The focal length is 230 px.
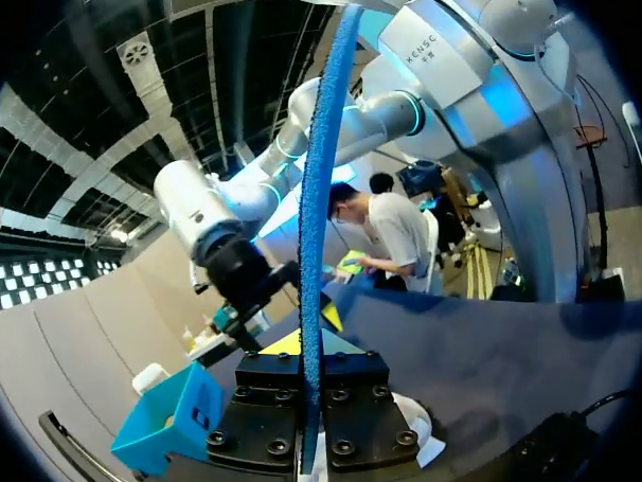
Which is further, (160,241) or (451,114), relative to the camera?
(160,241)

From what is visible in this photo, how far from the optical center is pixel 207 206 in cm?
27.9

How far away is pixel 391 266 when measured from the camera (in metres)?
1.072

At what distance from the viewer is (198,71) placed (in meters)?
2.949

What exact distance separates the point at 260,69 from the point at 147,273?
183.10 inches

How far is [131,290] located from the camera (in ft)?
6.168

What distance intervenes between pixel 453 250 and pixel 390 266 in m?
1.523

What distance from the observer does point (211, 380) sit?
0.576 metres

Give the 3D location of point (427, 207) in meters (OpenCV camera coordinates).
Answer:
(1.169, -0.373, 2.247)

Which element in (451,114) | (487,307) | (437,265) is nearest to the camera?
(487,307)

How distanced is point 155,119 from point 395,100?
4675 millimetres

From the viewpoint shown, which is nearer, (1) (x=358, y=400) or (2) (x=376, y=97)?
(1) (x=358, y=400)

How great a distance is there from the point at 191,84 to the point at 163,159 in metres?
2.081

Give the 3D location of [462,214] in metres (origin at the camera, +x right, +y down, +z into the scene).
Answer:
(1.791, -0.340, 2.419)

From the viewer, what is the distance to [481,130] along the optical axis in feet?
1.039

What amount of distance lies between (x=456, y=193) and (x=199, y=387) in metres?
3.027

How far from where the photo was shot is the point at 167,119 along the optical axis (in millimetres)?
3219

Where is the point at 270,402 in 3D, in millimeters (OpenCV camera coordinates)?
(-17, 55, 61)

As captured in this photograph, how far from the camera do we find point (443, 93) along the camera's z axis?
317 millimetres

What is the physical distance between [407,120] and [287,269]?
17.22 inches

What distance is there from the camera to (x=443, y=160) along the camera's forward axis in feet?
1.680

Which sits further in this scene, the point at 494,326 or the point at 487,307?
the point at 487,307

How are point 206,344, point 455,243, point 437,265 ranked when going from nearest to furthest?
point 206,344, point 437,265, point 455,243
